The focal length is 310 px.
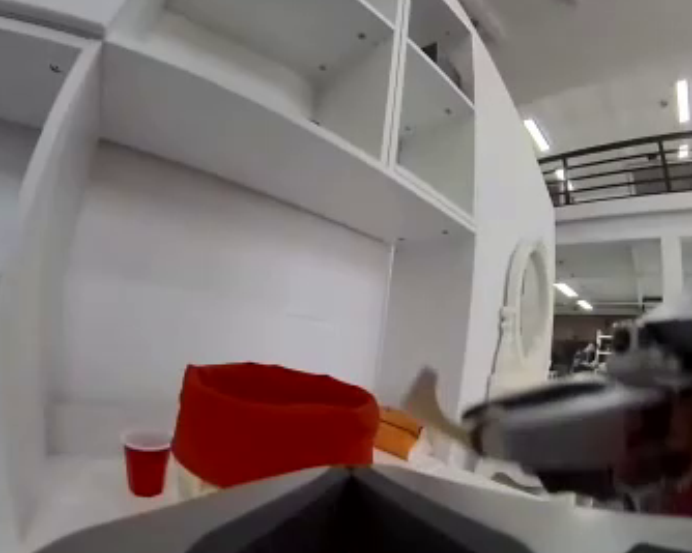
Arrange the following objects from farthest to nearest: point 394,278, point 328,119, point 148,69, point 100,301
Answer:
point 394,278
point 328,119
point 100,301
point 148,69

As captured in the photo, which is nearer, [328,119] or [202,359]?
[202,359]

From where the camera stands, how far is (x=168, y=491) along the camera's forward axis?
322mm

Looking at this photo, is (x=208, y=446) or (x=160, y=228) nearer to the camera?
(x=208, y=446)

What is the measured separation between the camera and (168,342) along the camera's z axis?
1.484 ft

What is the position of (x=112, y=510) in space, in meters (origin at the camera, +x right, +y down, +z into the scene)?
(-0.283, 0.276, 0.257)

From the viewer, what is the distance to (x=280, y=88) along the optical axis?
60.6 cm

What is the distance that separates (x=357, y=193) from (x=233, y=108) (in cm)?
25.5

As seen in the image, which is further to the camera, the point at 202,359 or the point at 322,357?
the point at 322,357

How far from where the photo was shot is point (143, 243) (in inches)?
17.22

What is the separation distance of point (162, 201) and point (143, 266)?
109 millimetres

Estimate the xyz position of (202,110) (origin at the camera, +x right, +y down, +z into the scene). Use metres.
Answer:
(-0.172, -0.208, 0.346)

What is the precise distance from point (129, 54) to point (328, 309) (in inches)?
21.60

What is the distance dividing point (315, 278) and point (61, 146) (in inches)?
19.47

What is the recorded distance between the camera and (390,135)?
0.484 meters

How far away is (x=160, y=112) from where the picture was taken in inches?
13.58

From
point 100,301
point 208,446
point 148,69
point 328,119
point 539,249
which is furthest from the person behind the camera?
point 539,249

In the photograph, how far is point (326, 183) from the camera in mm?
518

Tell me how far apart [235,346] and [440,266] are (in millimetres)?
463

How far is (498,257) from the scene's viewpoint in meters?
1.230

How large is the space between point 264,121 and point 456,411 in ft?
2.010

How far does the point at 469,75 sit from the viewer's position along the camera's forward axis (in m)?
0.703

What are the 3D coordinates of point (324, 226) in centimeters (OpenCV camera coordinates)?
(-4.6, -10.8, 67.6)
